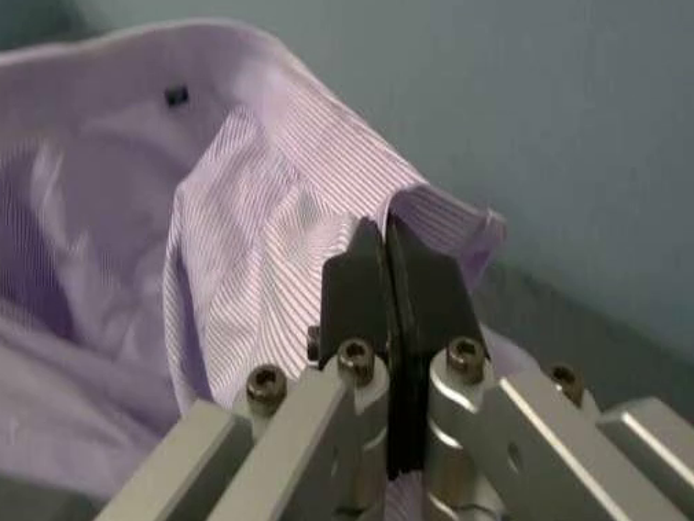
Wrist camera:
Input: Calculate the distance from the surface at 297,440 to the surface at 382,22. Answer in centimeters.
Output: About 52.1 centimetres.
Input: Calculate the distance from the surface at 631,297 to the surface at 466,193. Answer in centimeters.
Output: About 19.5 centimetres.
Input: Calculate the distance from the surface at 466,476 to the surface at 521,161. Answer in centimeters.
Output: About 44.2 centimetres.
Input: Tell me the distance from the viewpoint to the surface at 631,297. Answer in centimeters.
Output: About 46.7 centimetres.
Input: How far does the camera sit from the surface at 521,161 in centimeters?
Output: About 48.8 centimetres.
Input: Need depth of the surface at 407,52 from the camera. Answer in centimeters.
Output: About 52.8 centimetres.
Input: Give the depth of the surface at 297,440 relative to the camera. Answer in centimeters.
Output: About 7.1 centimetres.
